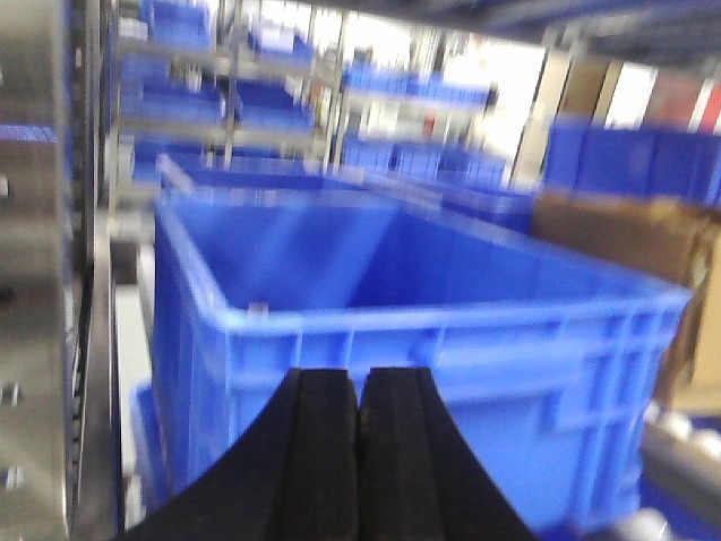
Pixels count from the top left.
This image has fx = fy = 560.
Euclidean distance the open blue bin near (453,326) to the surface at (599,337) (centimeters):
11.7
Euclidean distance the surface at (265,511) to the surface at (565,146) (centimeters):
135.2
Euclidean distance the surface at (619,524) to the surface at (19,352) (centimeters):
40.1
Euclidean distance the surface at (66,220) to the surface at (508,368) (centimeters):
24.6
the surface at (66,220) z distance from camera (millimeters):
245
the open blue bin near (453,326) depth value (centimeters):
31.7
